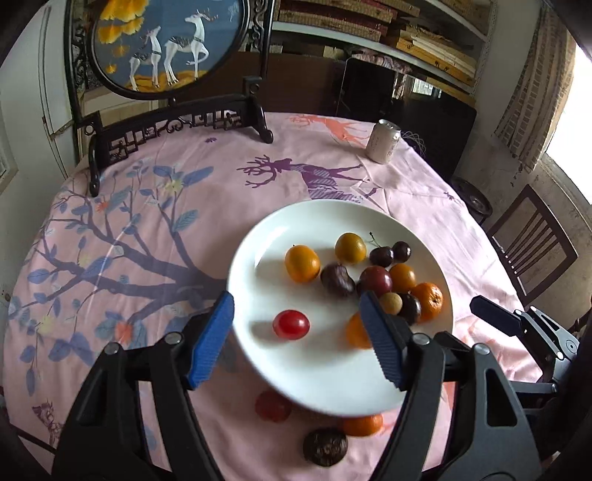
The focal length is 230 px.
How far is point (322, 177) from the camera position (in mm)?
384

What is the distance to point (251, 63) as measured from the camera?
84.3 cm

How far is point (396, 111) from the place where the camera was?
1022 mm

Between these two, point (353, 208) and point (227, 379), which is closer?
point (227, 379)

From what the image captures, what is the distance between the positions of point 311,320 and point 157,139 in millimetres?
481

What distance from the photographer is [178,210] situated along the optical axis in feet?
0.948

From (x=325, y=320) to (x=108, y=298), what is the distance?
0.249 meters

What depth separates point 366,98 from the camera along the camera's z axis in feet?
3.200

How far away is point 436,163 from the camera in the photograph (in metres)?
1.235

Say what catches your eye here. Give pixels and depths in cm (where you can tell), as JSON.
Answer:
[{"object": "white plate", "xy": [317, 376], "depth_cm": 17.8}, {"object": "red cherry tomato", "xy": [291, 324], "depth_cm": 18.4}, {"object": "red fruit", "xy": [272, 406], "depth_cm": 14.3}, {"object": "dark passion fruit", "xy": [326, 446]}, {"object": "tan longan", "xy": [391, 303], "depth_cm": 19.9}, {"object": "wooden chair", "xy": [532, 251]}]

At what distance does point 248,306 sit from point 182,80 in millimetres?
410

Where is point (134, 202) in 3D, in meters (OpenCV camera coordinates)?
(-0.254, -0.050, 0.289)

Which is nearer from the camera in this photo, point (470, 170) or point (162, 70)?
point (162, 70)

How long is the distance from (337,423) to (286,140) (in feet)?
1.638

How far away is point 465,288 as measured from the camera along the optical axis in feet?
0.886

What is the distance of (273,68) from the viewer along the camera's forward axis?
0.872 m

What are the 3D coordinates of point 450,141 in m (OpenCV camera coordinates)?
(1.003, -0.609, 1.138)

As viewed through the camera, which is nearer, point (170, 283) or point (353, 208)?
point (170, 283)
